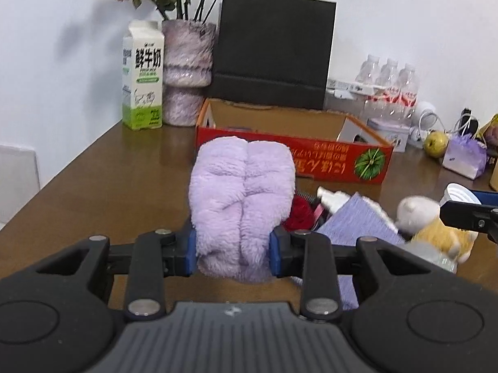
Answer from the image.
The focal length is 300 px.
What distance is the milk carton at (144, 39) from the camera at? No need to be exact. 58 cm
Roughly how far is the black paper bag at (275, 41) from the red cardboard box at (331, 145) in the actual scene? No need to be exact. 30 cm
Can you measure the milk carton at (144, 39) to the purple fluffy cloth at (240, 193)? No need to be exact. 54 cm
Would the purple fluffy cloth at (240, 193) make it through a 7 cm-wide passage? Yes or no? yes
